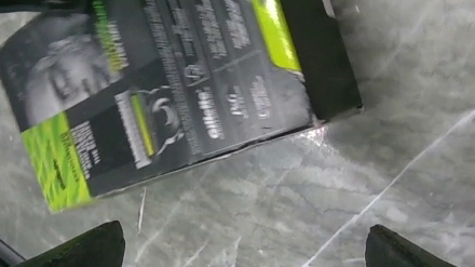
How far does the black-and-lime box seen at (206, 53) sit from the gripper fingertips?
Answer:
2.8 in.
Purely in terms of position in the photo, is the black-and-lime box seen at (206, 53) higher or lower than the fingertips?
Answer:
Higher.
